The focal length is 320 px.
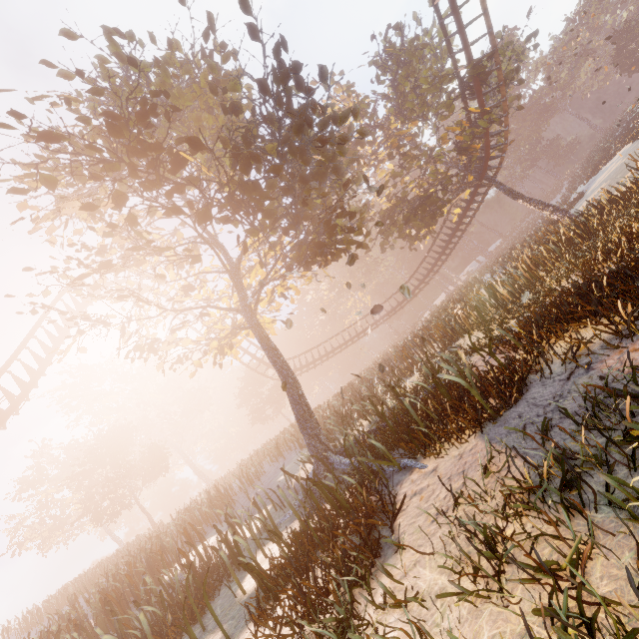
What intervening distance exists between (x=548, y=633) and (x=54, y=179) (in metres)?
10.0

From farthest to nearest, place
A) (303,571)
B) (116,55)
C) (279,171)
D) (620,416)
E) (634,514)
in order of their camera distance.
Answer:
1. (116,55)
2. (279,171)
3. (303,571)
4. (620,416)
5. (634,514)

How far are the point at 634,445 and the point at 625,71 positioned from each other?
71.1m

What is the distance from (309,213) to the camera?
10.1 metres

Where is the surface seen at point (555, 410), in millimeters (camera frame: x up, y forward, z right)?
(-1099, 3842, 2839)

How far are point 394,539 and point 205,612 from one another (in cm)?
463

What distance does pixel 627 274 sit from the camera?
5.43 meters

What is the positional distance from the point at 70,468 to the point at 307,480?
4684 centimetres

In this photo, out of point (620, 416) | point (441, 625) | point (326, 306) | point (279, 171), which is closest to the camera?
point (441, 625)

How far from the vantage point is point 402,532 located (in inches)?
154

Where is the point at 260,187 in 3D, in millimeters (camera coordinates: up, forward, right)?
(3275, 7910, -1471)

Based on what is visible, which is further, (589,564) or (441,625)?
(441,625)

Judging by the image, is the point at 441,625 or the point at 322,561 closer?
the point at 441,625

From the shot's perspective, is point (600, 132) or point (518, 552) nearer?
point (518, 552)

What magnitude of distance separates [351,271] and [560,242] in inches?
1615

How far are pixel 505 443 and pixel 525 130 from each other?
8317 centimetres

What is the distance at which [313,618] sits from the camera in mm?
3502

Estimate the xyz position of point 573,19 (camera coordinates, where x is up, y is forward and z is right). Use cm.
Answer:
(5822, 6200, 4931)

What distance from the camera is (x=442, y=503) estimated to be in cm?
384

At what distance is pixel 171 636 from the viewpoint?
5402 mm

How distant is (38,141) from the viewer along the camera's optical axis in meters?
5.82

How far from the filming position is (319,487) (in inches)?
218

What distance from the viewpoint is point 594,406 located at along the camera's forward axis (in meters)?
3.04
